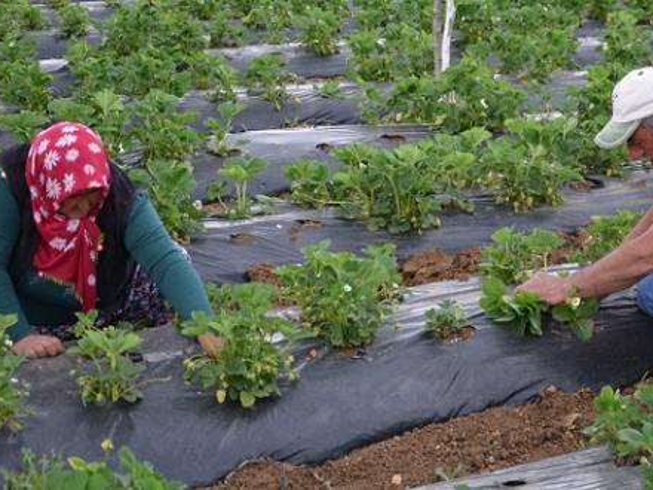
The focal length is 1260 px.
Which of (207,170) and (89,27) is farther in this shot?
(89,27)

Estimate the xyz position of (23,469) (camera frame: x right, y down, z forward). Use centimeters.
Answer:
(-85, 63, 359)

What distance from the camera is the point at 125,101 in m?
7.22

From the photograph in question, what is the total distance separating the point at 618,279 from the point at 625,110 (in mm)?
544

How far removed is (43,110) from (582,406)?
4029 mm

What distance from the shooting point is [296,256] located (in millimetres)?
5332

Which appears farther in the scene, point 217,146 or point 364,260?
point 217,146

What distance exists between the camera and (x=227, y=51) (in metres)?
9.00

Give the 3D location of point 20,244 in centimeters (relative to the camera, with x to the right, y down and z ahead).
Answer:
(-101, 0, 421)

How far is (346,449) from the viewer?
12.6ft

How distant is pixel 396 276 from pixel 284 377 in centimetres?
64

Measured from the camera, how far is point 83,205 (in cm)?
409

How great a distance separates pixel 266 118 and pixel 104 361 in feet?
11.8

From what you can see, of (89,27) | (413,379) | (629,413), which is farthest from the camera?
(89,27)

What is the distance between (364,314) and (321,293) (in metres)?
0.16

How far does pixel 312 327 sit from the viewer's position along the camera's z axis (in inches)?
164

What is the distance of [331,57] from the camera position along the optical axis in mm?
8812

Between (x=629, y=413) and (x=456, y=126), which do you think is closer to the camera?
(x=629, y=413)

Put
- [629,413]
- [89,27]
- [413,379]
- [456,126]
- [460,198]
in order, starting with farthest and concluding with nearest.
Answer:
[89,27] → [456,126] → [460,198] → [413,379] → [629,413]

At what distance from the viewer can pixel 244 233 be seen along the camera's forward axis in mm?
5440

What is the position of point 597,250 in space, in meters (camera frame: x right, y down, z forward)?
(1.01, 0.02, 4.68)

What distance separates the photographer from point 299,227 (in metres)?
5.51

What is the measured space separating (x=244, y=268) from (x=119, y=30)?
3.68 m
